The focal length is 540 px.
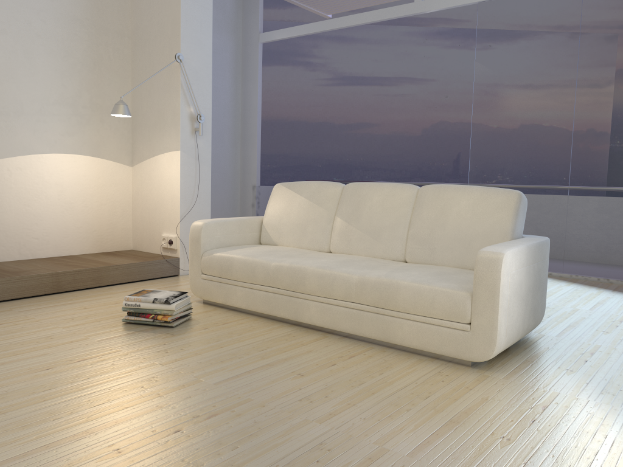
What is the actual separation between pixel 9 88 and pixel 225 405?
342 centimetres

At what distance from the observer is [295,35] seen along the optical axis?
7.04 metres

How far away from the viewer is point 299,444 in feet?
5.74

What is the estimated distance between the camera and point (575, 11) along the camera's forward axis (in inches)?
198

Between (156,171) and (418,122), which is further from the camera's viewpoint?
(418,122)

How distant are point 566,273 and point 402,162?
20.2 feet

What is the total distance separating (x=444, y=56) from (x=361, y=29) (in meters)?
1.75

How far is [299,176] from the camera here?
11.0 meters

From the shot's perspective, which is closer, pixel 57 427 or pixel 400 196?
pixel 57 427

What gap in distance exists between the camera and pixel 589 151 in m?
5.01

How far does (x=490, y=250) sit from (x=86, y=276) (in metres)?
2.96

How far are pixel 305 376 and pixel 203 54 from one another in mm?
3354

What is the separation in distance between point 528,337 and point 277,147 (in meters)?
8.43

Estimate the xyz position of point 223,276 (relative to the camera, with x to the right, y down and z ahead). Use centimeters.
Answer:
(-58, 28, 353)

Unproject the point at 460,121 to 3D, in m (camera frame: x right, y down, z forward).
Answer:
(3.03, -2.28, 11.01)

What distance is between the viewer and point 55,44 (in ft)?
14.5

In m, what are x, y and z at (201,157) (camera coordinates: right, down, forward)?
(-0.98, -0.68, 4.81)

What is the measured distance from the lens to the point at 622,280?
4888 millimetres

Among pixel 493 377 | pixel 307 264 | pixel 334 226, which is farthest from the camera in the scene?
pixel 334 226

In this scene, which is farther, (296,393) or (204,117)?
(204,117)

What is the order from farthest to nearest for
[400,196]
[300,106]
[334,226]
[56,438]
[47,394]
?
1. [300,106]
2. [334,226]
3. [400,196]
4. [47,394]
5. [56,438]

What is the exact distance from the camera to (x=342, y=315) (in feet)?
9.71

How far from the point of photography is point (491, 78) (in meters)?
5.53
